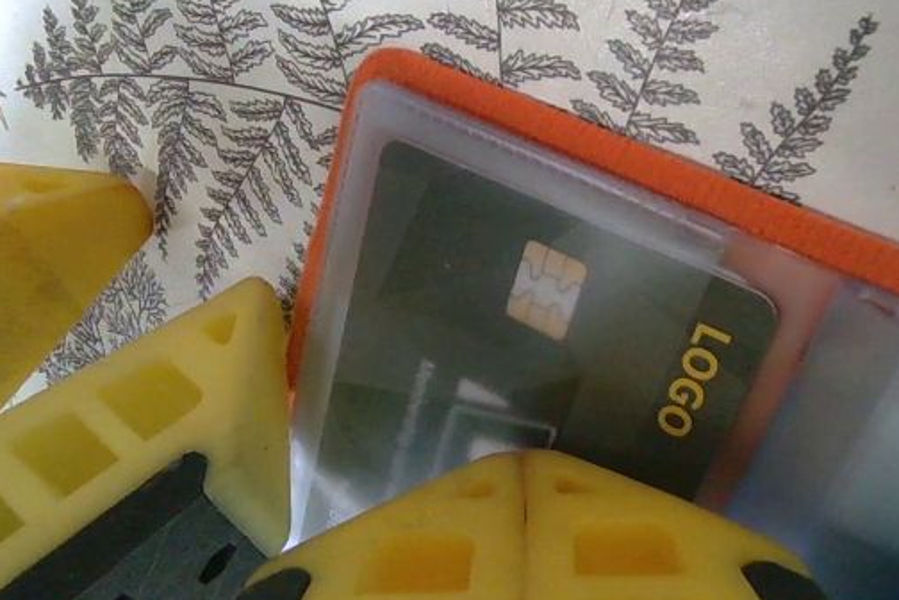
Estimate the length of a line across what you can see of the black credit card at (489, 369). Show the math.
True size ≈ 5.4 cm
Endpoints: (348, 309), (708, 462)
Size in the image = √((708 - 348)² + (462 - 309)²) = 391 px
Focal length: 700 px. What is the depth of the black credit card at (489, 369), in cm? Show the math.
Distance = focal length · true size / size in the image = 700 · 5.4 / 391 = 9.7 cm
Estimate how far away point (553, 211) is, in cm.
8.5
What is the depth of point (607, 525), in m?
0.071
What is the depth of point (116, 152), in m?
0.135
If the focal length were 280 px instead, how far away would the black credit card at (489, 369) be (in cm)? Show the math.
Distance = focal length · true size / size in the image = 280 · 5.4 / 391 = 3.9 cm
